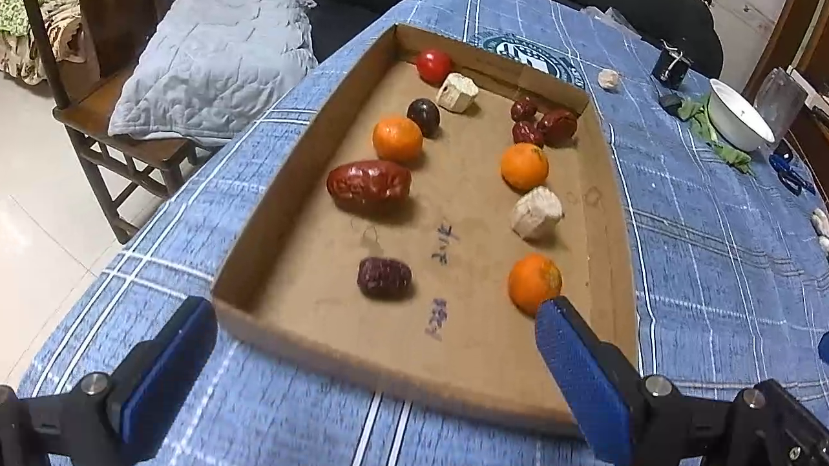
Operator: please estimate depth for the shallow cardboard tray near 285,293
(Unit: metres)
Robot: 0.191
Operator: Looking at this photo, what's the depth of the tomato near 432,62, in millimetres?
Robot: 333
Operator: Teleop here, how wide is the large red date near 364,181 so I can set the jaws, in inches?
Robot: 1.0
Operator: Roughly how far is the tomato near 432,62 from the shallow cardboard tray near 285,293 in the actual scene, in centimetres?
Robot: 23.5
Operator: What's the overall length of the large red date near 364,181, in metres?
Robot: 0.048
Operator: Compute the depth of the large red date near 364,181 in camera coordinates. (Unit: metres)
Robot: 0.218
